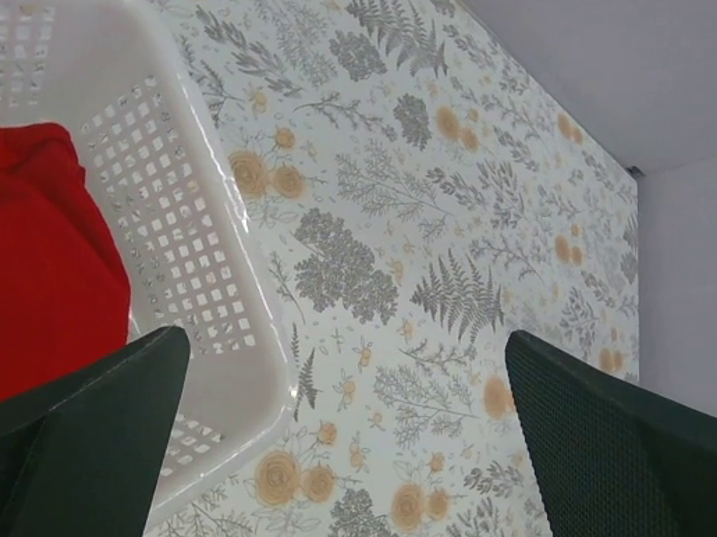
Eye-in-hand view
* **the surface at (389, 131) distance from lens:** 56.1 centimetres
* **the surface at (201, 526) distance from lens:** 36.5 centimetres
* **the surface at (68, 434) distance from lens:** 8.8 centimetres
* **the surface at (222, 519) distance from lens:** 37.5 centimetres
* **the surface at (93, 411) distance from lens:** 9.6 centimetres
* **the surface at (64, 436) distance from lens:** 8.6 centimetres
